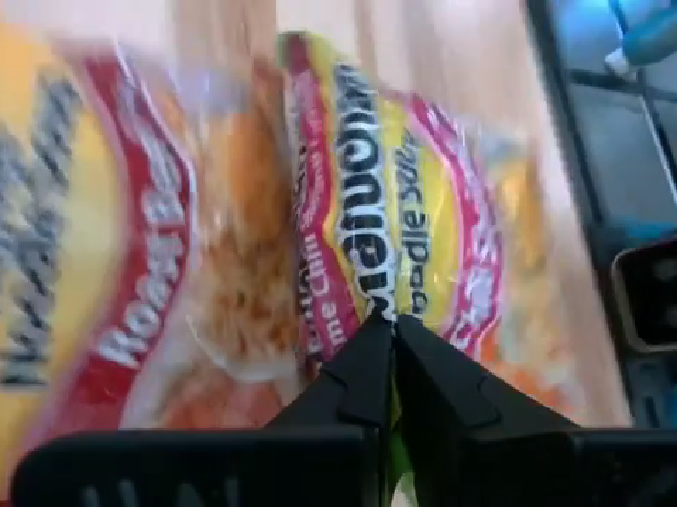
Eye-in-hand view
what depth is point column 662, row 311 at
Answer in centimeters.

17.4 cm or so.

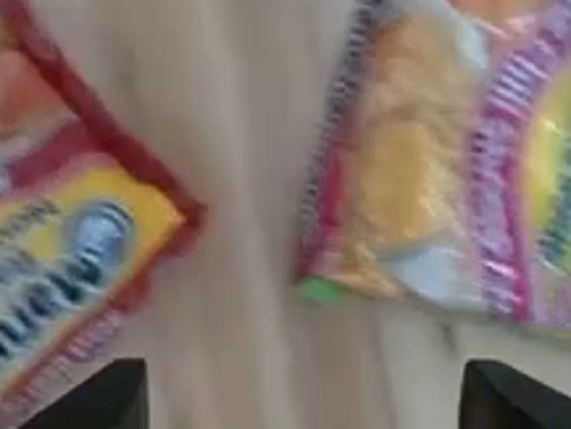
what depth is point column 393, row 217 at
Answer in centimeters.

27.2 cm or so.

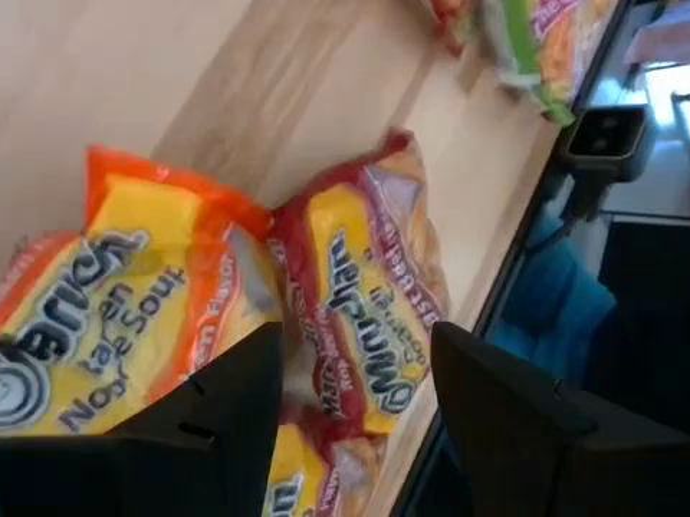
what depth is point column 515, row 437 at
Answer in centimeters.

7.2 cm or so.

